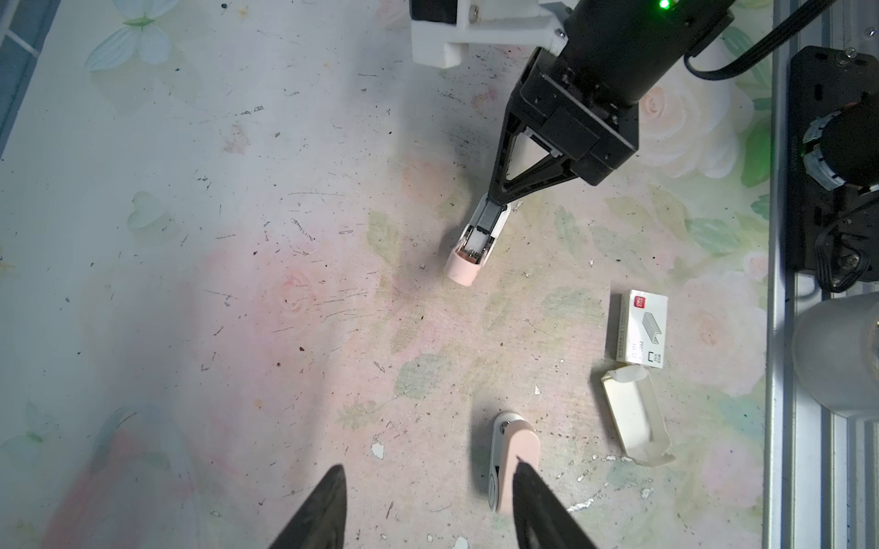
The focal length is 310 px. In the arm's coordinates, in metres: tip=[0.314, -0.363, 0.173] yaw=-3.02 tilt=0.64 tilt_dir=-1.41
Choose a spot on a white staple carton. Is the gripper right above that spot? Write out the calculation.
White staple carton: at (639, 341)
Spot straight below the gripper: (429, 400)
Error right in the image ≈ 0.165 m
Error up in the image ≈ 0.043 m
Image right, in the arm's axes = (cos(yaw), sin(yaw)) = (cos(-3.02), sin(-3.02)) = (-0.993, -0.121)
Image up, in the arm's axes = (-sin(yaw), cos(yaw)) = (0.121, -0.993)
Move = error right × image right + error up × image up = 0.165 × (-0.993, -0.121) + 0.043 × (0.121, -0.993) = (-0.159, -0.063) m
Goal = tip + move = (0.314, -0.363) + (-0.159, -0.063) = (0.155, -0.426) m
Length of the move = √((-0.159)² + (-0.063)²) = 0.171 m
Lined up (within 0.02 m)? 0.171 ≥ 0.02, so no
